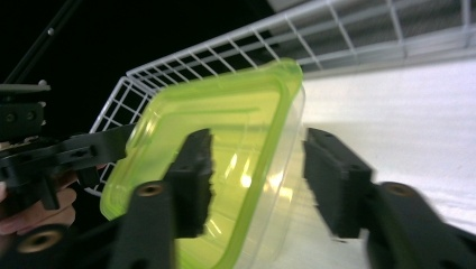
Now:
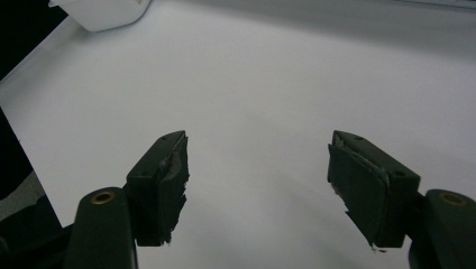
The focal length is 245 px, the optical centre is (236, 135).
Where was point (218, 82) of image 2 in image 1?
out of view
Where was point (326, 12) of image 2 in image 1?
out of view
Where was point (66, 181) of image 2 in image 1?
out of view
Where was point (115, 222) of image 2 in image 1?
on the gripper
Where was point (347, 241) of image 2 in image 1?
out of view
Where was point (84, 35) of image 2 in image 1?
out of view
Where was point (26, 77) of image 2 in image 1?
out of view
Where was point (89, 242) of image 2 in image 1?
on the gripper
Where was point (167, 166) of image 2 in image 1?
on the gripper
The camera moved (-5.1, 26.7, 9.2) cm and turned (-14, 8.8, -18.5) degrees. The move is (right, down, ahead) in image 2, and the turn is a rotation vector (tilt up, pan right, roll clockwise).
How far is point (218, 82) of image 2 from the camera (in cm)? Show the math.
Same point in image 1: out of view, so can't triangulate
Estimated depth ≈ 22.5 cm
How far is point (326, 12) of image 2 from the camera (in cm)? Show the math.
Same point in image 1: out of view, so can't triangulate
Estimated depth ≈ 21.2 cm
